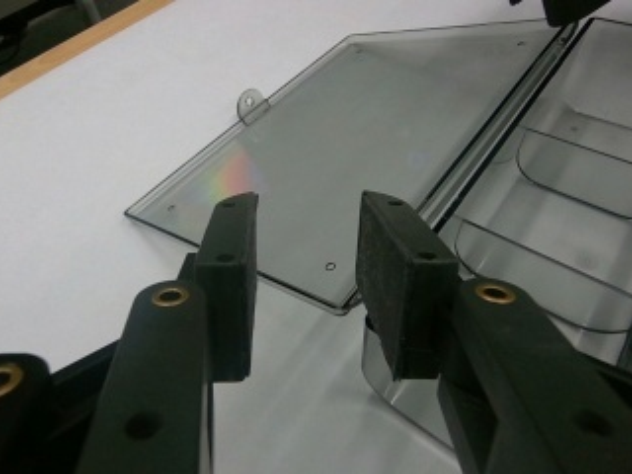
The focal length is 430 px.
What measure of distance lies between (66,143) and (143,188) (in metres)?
0.066

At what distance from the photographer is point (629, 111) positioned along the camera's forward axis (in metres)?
0.208

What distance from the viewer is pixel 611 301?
0.159 meters

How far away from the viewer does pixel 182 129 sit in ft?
0.755

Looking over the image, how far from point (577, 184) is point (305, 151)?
12.2 centimetres

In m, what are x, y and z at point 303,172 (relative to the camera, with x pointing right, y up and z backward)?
(-0.007, 0.031, -0.206)

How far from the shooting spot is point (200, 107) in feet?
0.796

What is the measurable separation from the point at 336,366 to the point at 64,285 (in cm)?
11.6

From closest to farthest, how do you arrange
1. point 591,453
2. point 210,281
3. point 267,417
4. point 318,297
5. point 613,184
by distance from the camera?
point 591,453 → point 210,281 → point 267,417 → point 318,297 → point 613,184

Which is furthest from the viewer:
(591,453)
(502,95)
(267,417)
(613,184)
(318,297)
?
(502,95)

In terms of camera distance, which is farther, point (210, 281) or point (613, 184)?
point (613, 184)

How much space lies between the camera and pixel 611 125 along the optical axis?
0.216m

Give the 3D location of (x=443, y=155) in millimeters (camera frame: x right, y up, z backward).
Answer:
(61, 39, -212)

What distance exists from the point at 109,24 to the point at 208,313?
1.136ft

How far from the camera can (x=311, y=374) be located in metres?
0.145

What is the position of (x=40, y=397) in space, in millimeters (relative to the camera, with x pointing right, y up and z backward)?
(-37, -21, -53)

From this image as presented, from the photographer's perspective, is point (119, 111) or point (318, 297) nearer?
point (318, 297)

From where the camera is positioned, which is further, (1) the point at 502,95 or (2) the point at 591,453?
(1) the point at 502,95

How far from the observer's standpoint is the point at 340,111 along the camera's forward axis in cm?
23.6

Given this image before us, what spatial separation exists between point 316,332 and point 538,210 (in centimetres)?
10.7

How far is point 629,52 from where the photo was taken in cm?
19.2

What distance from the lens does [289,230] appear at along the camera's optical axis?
0.607 feet

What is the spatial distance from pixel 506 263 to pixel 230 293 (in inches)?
5.08
